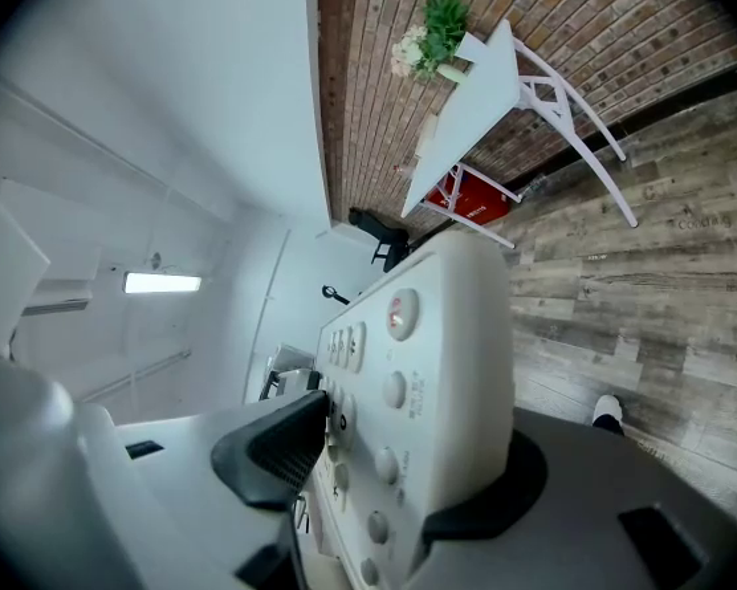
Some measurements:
I wonder if the spot at x=330, y=230 is further away from the camera than the spot at x=459, y=219. Answer yes or no. Yes
How far is the spot at x=330, y=230 away from the spot at x=477, y=149? In mm, please. 2711 mm
The spot at x=353, y=390 is how far from the spot at x=308, y=460? In mm, please. 48 mm
What's the camera's distance to the spot at x=268, y=237? In mm, please. 3178 mm
Report the depth value at the spot at x=477, y=149. In mm, please. 936 mm
Distance of the spot at x=353, y=390 from the lens? In mm, please. 91 mm
Roughly how far is the spot at x=220, y=283 from the spot at x=459, y=219 in the actual scene? In mm, please. 3674 mm
Is the spot at x=220, y=283 at a shallower depth than the spot at x=308, y=460? Answer yes or no. No
